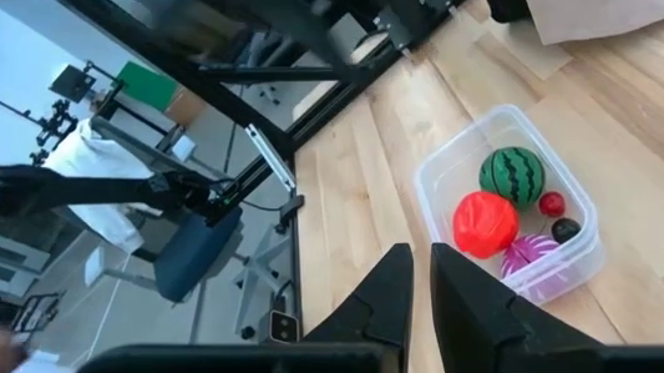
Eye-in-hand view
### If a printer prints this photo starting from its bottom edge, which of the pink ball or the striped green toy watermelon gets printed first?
The pink ball.

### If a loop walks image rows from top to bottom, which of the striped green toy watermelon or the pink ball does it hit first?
The striped green toy watermelon.

